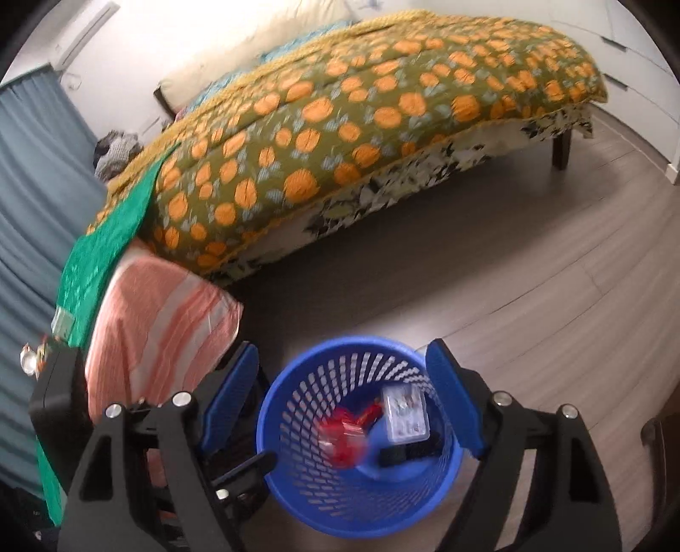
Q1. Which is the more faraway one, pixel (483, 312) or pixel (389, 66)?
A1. pixel (483, 312)

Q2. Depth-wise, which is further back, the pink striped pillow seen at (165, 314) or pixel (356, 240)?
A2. pixel (356, 240)

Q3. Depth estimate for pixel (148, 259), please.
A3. 335 mm

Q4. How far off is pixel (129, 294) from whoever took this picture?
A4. 262 mm

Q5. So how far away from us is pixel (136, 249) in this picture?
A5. 333 mm

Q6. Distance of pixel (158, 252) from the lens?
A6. 417 mm

